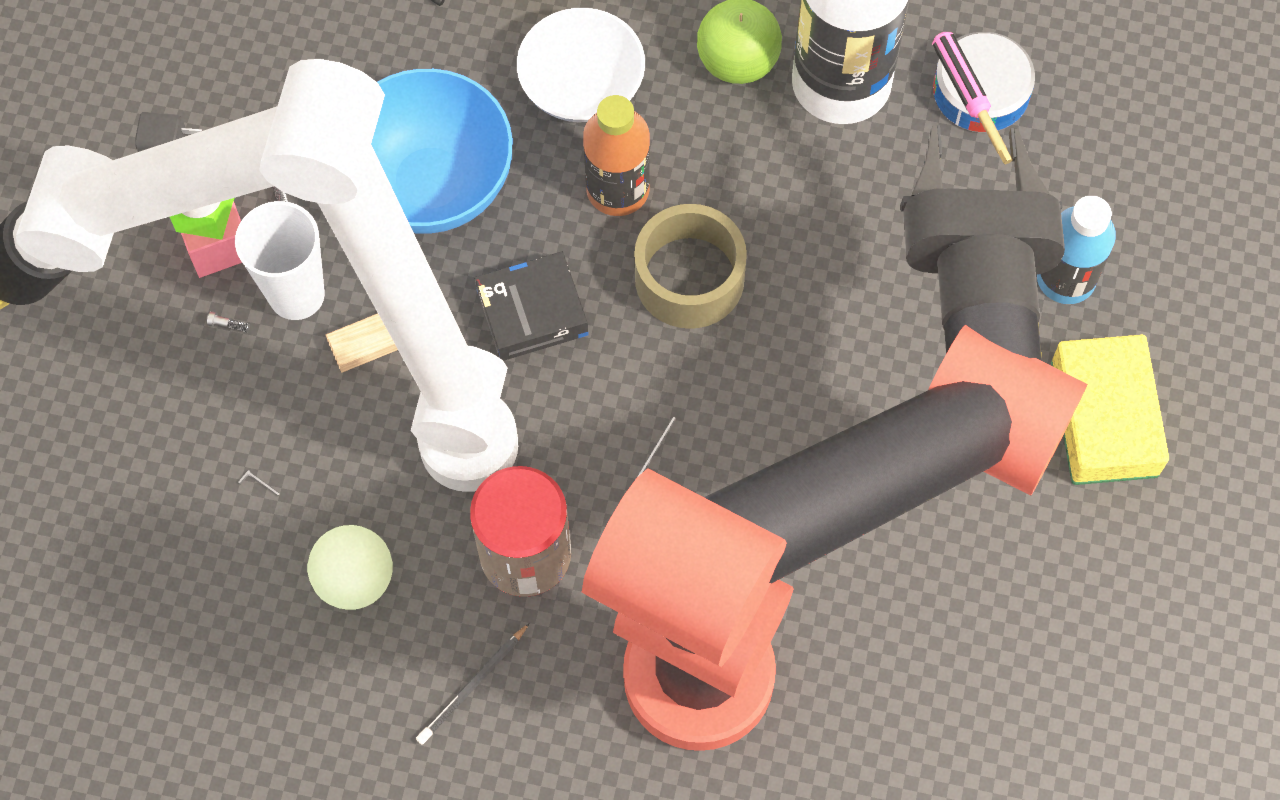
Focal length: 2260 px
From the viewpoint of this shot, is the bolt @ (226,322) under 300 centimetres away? Yes.
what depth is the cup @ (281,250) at Approximately 189 centimetres.
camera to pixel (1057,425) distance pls Approximately 159 centimetres.
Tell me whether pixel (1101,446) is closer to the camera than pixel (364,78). No.
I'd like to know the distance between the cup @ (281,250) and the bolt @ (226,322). Approximately 8 centimetres.
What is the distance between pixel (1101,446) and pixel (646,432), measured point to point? Approximately 37 centimetres.
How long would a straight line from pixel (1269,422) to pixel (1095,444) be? Approximately 16 centimetres.
